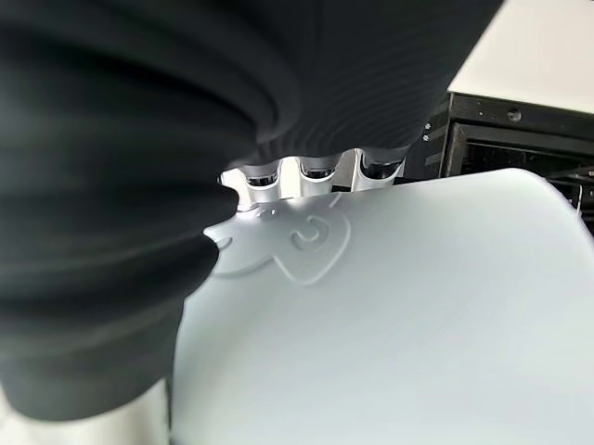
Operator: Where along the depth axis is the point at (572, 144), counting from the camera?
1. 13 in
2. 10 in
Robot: 2.
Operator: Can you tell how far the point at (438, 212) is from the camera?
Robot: 4 in.
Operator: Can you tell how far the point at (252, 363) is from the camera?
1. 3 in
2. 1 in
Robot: 1.
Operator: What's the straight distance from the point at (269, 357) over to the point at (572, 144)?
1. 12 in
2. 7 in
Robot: 1.
